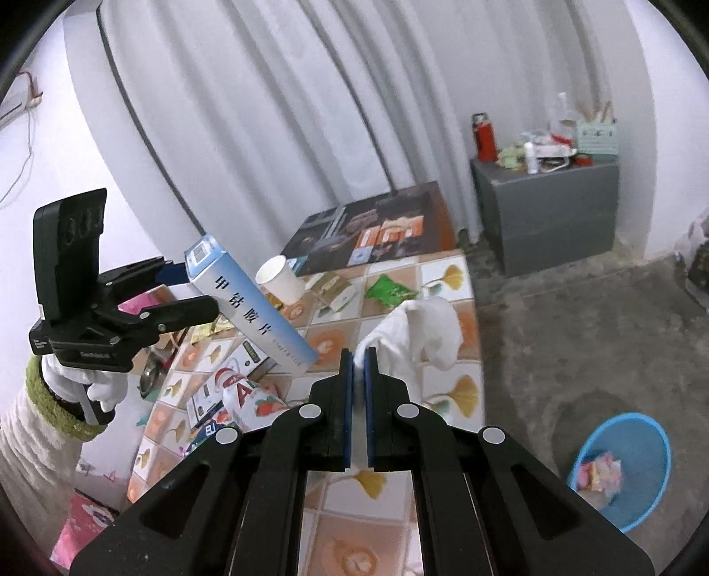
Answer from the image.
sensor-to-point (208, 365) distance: 21.0in
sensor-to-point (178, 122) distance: 33.4in
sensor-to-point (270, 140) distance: 37.0in
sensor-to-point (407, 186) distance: 37.3in
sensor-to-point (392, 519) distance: 8.5in
